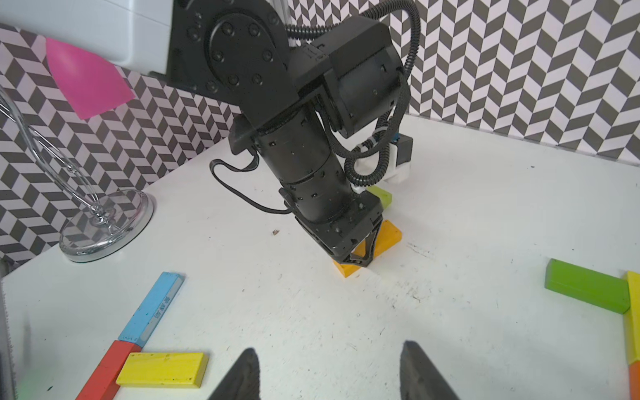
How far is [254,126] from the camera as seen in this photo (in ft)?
0.613

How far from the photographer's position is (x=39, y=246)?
18.92 inches

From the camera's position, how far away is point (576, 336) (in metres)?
0.262

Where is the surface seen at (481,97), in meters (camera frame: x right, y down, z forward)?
(0.268, -0.159, 0.478)

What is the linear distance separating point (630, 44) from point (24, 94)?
2.702 ft

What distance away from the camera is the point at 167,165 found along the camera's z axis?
0.605 meters

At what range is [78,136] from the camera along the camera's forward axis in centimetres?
47.3

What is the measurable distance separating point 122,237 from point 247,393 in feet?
1.479

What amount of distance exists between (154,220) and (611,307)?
1.918 ft

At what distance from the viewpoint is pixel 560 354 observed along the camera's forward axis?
0.254 m

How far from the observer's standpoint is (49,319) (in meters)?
0.344

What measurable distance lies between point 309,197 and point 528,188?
330mm

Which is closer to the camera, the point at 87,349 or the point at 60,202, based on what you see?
the point at 87,349

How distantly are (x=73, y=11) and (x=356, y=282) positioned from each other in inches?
12.15

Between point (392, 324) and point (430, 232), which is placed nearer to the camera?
point (392, 324)

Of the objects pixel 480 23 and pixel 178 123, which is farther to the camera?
pixel 178 123

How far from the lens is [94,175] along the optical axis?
19.94 inches

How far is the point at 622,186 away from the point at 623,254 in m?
0.112

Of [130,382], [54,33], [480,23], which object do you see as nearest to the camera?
[54,33]

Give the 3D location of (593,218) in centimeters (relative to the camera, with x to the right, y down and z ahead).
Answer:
(33.0, 2.1, 35.1)

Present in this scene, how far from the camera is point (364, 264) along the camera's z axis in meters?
0.321

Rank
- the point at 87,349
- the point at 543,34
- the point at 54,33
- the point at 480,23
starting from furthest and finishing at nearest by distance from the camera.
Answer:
1. the point at 480,23
2. the point at 543,34
3. the point at 87,349
4. the point at 54,33

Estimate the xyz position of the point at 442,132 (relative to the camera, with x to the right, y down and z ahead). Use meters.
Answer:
(0.221, -0.114, 0.518)
